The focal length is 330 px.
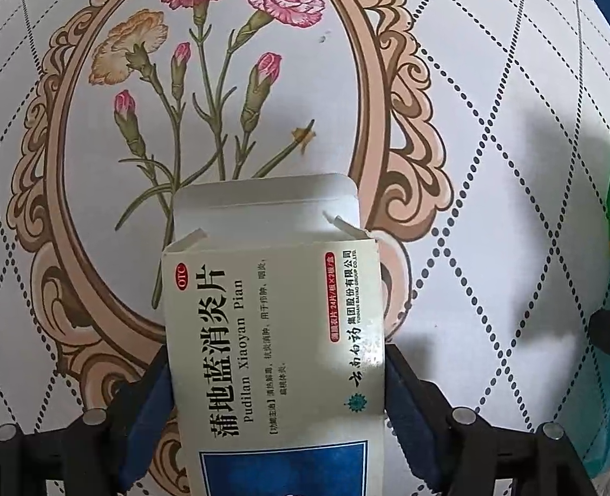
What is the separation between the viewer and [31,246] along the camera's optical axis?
0.615 feet

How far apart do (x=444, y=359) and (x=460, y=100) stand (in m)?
0.19

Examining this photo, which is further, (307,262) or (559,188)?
(559,188)

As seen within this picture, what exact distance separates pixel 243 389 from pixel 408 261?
138 millimetres

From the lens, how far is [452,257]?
0.670 feet

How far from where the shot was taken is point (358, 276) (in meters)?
0.11

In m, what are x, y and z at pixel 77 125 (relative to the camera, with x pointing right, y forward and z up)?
(-0.172, 0.199, 0.097)

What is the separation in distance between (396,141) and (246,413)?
7.37 inches

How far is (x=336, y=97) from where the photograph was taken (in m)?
0.21

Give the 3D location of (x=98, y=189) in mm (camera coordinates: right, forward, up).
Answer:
(-141, 195, 42)

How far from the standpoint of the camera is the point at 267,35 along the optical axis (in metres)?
0.21

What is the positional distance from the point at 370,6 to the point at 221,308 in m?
0.27

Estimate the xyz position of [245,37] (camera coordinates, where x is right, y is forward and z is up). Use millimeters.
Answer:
(-41, 212, 159)

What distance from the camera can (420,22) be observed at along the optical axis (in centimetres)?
22.3

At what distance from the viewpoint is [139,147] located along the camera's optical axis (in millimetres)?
199

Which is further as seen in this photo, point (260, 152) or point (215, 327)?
point (260, 152)

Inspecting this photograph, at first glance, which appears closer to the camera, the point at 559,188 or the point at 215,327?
the point at 215,327

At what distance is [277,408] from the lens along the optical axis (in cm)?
10.0

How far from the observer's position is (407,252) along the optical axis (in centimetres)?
20.4

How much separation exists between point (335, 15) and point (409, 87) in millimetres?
85

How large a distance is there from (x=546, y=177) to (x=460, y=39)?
0.444 ft
